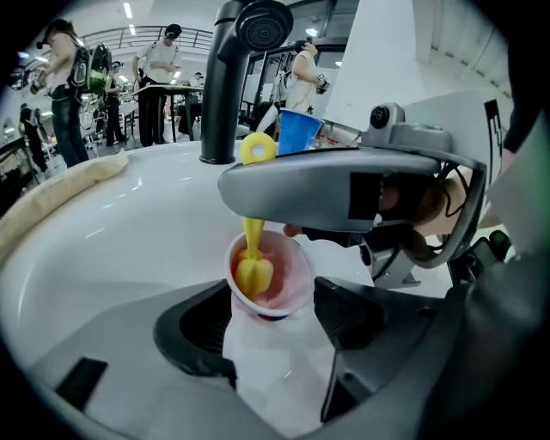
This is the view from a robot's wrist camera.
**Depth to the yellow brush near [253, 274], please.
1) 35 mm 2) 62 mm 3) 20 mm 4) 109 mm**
4)

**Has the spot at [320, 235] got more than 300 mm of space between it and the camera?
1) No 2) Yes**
1)

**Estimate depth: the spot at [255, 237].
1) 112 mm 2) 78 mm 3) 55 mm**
1)

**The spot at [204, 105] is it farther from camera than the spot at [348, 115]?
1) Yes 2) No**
2)

